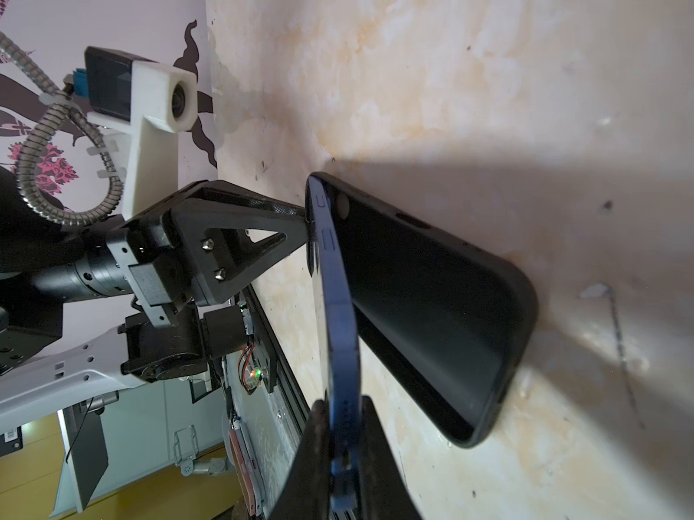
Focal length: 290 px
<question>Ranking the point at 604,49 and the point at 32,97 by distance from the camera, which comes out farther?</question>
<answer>point at 32,97</answer>
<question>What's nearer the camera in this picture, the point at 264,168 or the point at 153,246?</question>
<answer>point at 153,246</answer>
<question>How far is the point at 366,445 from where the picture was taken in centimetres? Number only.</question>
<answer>7.3</answer>
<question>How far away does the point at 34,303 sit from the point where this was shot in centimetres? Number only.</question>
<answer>20.7</answer>
